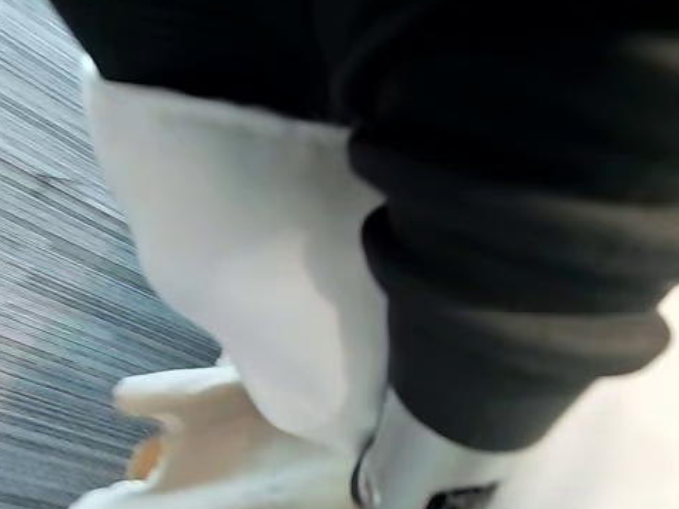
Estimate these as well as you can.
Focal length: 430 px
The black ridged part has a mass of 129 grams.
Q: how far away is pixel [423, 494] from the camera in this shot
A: I'd say 9.5 cm.
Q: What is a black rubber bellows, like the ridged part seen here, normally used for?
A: Protecting moving parts from dirt
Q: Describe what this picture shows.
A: A blurry close-up shows a black ridged rubber-like part over a silvery metal piece, with pale white and cream objects beside it and a grey streaked surface behind.
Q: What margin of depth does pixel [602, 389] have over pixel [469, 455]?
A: 2.4 cm behind.
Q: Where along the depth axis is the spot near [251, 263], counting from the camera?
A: That's 9.2 cm.
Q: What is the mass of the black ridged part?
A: 129 grams
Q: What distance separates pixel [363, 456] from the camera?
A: It's 10.9 cm away.
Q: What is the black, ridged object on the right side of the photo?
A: It looks like a flexible rubber boot or bellows fitted over a metal part.
